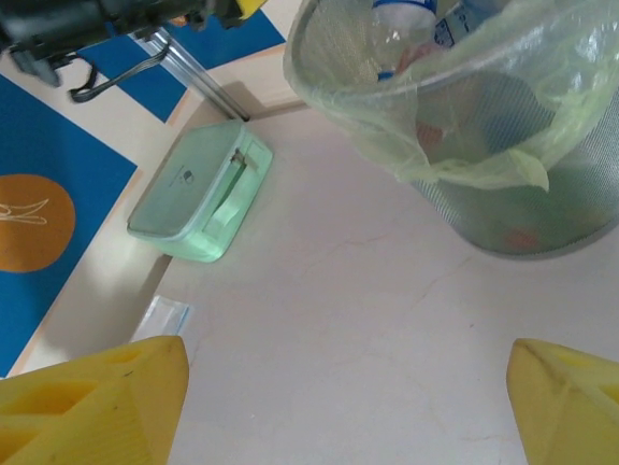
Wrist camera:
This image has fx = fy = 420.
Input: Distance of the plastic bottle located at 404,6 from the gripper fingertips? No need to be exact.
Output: From the end effector fingertips to the plastic bottle located at 404,6 it is 13 inches.
